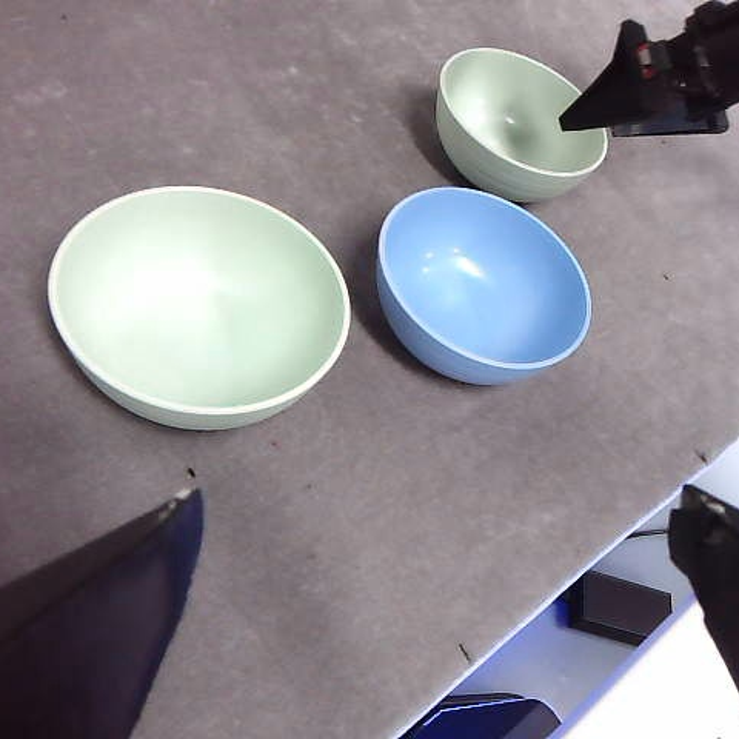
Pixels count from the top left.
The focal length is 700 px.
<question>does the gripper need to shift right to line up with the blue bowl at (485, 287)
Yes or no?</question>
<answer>Yes.</answer>
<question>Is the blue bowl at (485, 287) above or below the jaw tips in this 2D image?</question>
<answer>In the 2D image, the blue bowl at (485, 287) is above the jaw tips.</answer>
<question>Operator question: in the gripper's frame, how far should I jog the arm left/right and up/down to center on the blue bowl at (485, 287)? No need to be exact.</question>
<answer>Move the gripper 3 centimetres right and 4 centimetres down.</answer>
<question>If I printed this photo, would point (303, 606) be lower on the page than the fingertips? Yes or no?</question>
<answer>Yes.</answer>
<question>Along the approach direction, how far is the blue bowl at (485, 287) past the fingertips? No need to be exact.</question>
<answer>Close to 36 centimetres.</answer>
